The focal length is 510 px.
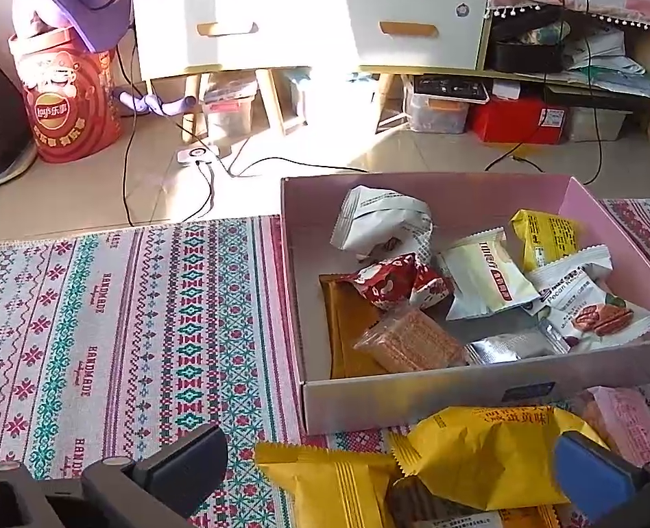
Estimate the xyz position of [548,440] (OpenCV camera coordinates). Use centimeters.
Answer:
(10.1, 8.0, 20.7)

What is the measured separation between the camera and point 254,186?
1.060 m

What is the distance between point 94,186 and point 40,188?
0.544 ft

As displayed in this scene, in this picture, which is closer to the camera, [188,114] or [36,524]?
[36,524]

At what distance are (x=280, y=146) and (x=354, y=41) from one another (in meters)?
0.300

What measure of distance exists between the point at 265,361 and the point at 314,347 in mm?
32

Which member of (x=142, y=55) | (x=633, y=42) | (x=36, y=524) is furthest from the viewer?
(x=633, y=42)

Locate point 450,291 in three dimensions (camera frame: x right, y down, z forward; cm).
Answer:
(7.8, 1.7, 31.2)

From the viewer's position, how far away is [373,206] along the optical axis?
0.350 m

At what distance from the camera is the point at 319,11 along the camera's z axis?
1006 mm

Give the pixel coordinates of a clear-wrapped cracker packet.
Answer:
[411, 339]

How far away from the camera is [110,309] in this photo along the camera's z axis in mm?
338

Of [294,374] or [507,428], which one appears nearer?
[507,428]

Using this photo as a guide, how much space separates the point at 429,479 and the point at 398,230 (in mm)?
180

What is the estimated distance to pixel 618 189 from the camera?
1112 mm

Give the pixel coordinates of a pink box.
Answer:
[496, 387]

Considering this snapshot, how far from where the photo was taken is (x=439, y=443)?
0.203 m

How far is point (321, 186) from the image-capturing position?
0.389m

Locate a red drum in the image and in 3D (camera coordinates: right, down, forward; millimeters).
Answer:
(75, 110), at (-620, -385, 1113)

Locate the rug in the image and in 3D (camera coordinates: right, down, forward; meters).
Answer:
[99,326], at (-0.156, 0.039, 0.326)

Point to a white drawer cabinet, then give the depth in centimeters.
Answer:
[305, 24], 102.4 centimeters

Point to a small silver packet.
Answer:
[510, 346]

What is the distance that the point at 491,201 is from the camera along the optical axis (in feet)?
1.334
